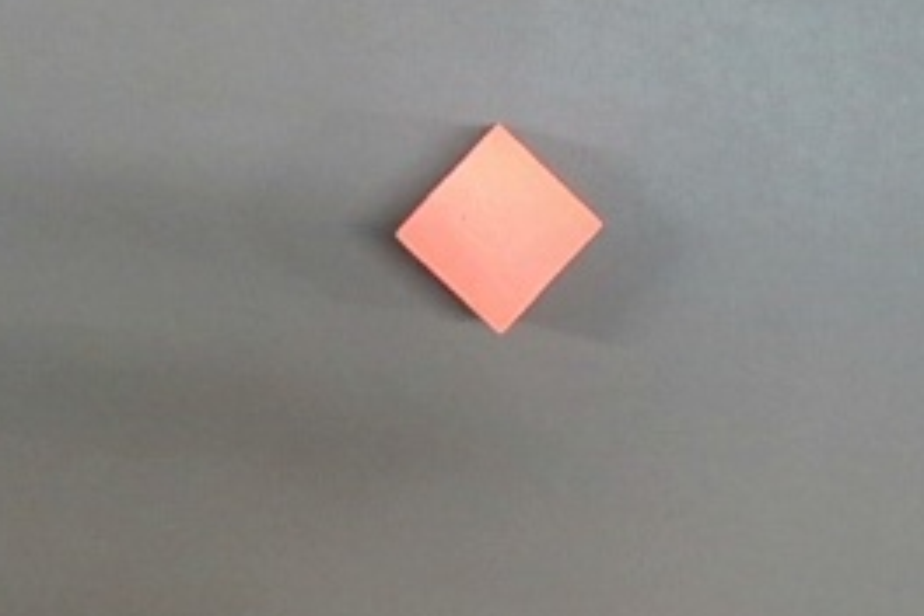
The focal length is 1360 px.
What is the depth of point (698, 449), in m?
0.612
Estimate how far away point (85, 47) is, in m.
0.602
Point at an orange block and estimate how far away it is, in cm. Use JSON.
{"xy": [498, 232], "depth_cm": 54.4}
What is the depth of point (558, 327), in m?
0.608
